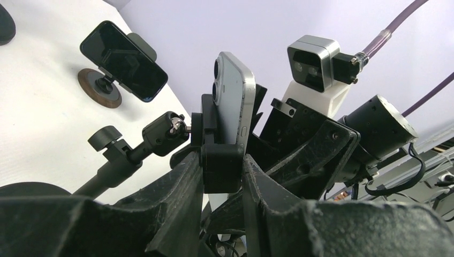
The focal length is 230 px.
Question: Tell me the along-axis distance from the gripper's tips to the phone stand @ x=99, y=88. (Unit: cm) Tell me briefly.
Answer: To be level with the phone stand @ x=99, y=88, the gripper must still advance 26.2 cm.

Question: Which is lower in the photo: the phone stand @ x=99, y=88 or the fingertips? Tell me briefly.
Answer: The fingertips are lower in the photo.

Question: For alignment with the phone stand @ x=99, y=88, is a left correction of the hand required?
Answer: yes

